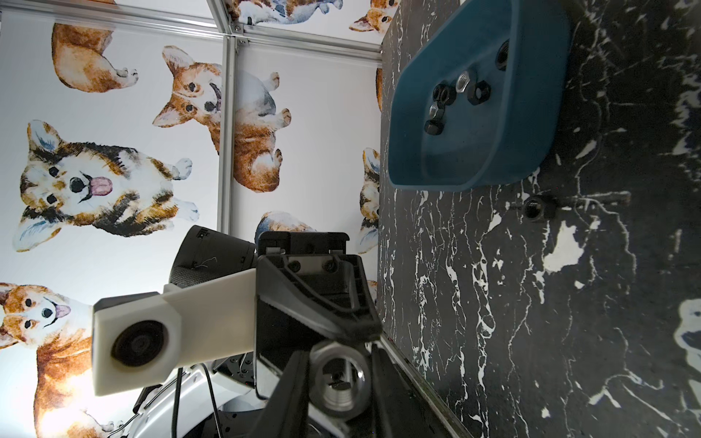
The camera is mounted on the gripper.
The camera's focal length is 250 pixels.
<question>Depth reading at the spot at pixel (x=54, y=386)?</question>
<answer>Around 61.2 centimeters</answer>
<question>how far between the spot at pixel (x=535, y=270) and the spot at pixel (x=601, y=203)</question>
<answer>Around 7.2 centimeters</answer>
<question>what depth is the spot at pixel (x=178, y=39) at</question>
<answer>Around 66.2 centimeters</answer>
